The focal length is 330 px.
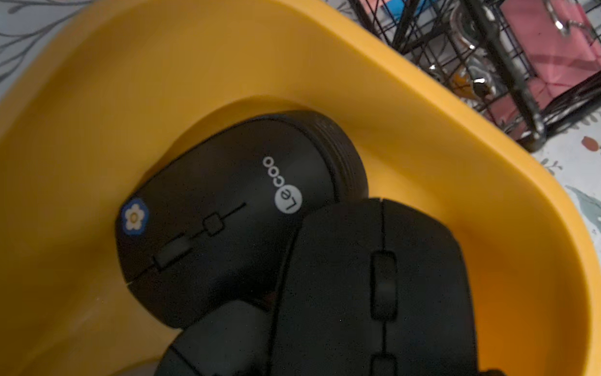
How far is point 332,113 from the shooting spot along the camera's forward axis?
4.84 inches

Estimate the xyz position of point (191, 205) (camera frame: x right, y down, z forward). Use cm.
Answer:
(-3.6, 0.6, 11.9)

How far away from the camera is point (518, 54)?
141 millimetres

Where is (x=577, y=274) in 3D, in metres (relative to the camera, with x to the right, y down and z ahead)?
(0.070, 0.021, 0.070)

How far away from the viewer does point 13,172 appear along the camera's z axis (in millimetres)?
101

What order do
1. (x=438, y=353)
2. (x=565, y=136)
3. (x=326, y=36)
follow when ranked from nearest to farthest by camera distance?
(x=438, y=353) < (x=326, y=36) < (x=565, y=136)

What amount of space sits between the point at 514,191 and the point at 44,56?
0.126 meters

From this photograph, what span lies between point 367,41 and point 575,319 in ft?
0.284

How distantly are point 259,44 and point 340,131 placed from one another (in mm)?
40

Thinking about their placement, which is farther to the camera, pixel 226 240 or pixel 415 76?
pixel 226 240

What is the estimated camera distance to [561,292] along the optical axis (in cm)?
7.5

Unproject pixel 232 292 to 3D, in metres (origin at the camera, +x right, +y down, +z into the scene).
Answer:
(-0.022, 0.033, 0.115)

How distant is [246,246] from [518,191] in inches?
3.37

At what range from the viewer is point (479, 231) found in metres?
0.106

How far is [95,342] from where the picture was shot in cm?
14.5

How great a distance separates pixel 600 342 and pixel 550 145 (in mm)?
107

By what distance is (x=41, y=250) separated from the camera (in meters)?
0.119

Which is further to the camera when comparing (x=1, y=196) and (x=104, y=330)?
(x=104, y=330)

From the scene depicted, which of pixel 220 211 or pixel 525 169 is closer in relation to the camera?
pixel 525 169

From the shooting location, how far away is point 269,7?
3.67 inches

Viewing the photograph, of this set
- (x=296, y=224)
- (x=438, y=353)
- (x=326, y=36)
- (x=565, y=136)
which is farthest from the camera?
(x=565, y=136)

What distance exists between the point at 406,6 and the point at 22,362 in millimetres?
186

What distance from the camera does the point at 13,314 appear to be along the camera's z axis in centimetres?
12.6
